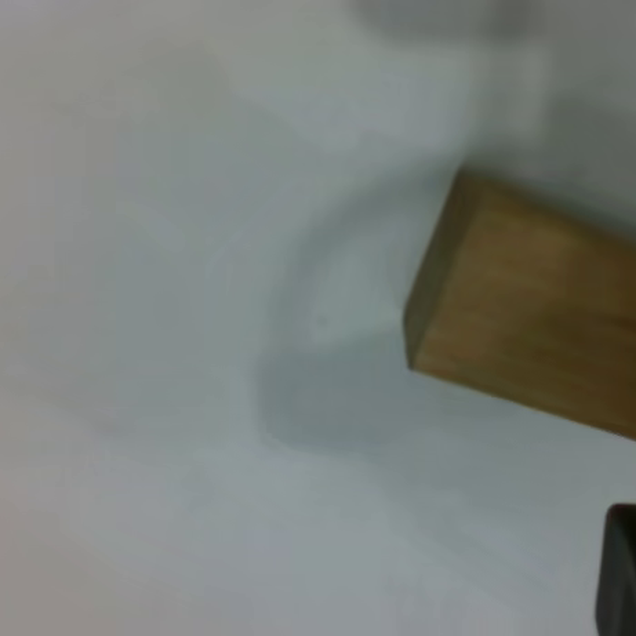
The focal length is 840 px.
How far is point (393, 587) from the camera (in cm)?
19.8
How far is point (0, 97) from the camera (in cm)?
15.5
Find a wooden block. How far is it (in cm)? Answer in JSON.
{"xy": [544, 311], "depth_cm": 15.5}
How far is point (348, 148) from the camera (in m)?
0.160
